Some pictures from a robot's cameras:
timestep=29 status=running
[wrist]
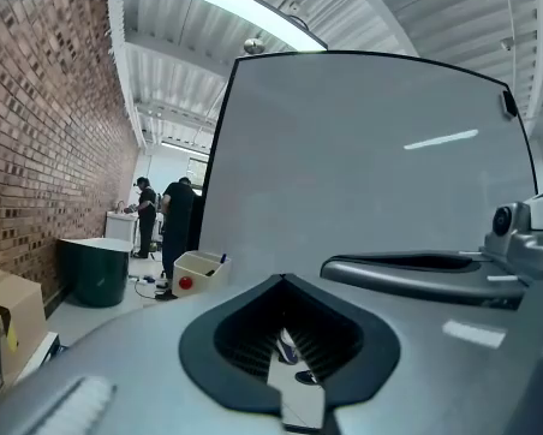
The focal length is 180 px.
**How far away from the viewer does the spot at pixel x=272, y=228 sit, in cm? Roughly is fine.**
Somewhere near 49 centimetres.

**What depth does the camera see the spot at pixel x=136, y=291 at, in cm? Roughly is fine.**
About 192 centimetres from the camera.

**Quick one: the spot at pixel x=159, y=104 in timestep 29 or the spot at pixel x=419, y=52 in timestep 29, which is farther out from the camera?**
The spot at pixel x=159, y=104 in timestep 29 lies farther out.

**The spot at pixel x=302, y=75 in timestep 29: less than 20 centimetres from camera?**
no

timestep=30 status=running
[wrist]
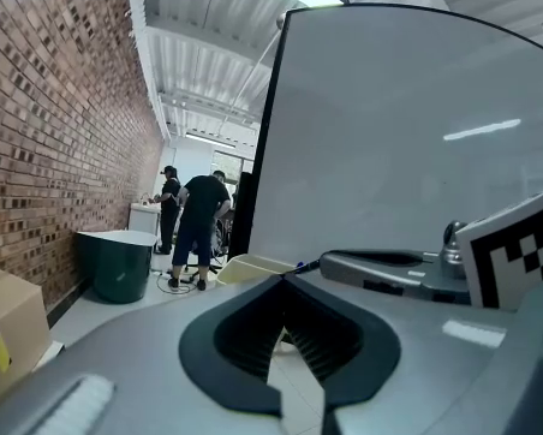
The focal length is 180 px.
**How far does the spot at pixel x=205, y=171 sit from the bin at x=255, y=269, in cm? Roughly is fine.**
roughly 405 centimetres

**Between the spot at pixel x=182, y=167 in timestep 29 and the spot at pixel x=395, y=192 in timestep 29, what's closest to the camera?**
Should be the spot at pixel x=395, y=192 in timestep 29.

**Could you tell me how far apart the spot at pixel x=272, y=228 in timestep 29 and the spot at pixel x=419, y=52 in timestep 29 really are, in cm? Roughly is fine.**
About 224 centimetres, straight-line.

